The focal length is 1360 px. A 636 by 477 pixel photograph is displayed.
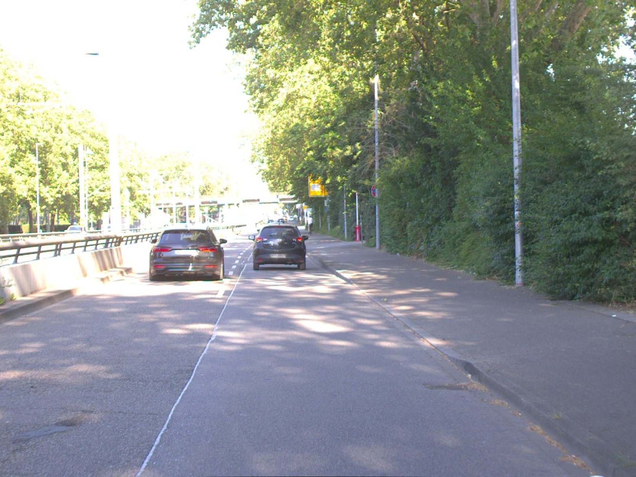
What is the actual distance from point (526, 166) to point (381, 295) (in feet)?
13.2

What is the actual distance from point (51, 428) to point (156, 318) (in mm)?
11779

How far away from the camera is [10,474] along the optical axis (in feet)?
27.0

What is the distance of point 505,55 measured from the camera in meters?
30.3

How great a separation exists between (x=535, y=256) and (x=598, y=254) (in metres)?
5.39

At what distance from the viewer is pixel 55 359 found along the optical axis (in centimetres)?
1537

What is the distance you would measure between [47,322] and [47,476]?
12.6m

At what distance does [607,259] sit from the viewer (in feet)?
68.3

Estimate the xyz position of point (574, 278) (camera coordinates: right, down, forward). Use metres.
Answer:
(4.22, 0.65, 22.44)

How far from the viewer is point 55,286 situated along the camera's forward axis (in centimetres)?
2749

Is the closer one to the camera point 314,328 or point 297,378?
point 297,378

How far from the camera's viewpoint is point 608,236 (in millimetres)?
20131

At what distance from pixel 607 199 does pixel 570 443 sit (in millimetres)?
11980

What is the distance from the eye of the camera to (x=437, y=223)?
43067 mm

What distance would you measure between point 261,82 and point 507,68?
35007mm

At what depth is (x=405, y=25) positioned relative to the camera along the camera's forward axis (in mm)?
39496

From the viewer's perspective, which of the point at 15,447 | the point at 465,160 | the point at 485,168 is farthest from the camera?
the point at 465,160

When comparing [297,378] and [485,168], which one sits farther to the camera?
[485,168]

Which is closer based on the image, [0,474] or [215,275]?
[0,474]

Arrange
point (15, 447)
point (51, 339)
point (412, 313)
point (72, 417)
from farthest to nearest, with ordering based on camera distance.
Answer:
point (412, 313), point (51, 339), point (72, 417), point (15, 447)

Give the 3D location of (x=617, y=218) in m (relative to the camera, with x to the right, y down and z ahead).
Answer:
(4.45, -0.30, 20.30)

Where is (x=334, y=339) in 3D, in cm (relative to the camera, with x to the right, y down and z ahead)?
(22, 135, 1838)

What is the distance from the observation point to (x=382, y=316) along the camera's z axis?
2280 centimetres
